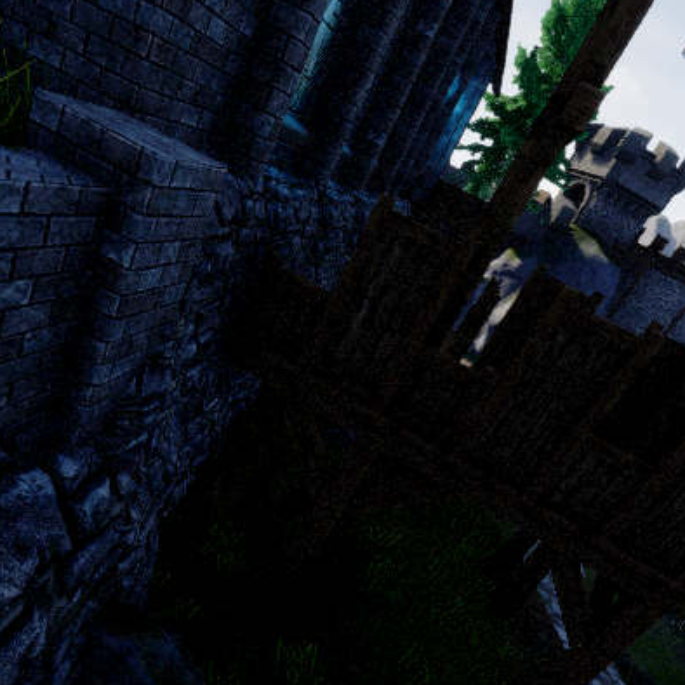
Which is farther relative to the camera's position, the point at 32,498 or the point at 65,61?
the point at 65,61

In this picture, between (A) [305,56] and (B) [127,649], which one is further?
(A) [305,56]

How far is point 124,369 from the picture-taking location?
14.0 ft

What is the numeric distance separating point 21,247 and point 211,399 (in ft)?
14.3

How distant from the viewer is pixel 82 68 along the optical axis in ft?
15.9

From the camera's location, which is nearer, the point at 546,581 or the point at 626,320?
the point at 546,581

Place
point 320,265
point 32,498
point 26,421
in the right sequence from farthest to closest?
point 320,265 > point 26,421 > point 32,498

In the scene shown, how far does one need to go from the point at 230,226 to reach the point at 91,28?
2080mm

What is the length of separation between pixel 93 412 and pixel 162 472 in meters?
1.34

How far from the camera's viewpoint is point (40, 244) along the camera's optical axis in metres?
3.14

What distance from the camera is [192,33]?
16.9 ft

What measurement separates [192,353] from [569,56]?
26.2 metres

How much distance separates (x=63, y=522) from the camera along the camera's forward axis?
12.3 ft

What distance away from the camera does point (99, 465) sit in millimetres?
4315

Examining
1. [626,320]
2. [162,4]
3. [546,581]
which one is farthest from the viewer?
[626,320]

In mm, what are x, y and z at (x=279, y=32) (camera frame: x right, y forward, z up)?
(-701, 6191, 3097)

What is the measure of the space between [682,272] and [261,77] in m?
51.3

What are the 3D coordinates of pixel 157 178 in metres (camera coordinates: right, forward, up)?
(-1.17, 3.54, 0.99)

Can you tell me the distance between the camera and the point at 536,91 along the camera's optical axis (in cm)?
2622

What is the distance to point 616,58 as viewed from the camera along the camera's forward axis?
224 inches

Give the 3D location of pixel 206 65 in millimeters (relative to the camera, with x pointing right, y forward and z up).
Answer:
(-1320, 5555, 2537)

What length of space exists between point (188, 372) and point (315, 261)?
5.05m

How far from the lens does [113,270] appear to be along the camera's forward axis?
12.1ft
